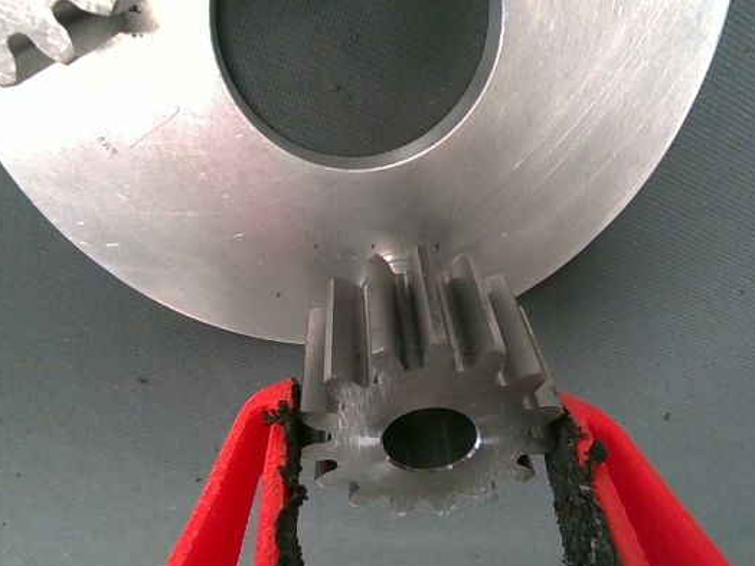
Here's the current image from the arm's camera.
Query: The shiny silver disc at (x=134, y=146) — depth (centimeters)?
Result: ~10.2 cm
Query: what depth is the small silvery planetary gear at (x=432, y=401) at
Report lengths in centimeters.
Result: ~8.0 cm
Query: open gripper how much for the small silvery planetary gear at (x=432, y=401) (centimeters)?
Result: ~3.6 cm
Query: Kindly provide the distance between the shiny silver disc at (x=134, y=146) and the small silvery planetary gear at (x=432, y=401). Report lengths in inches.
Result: ~2.7 in
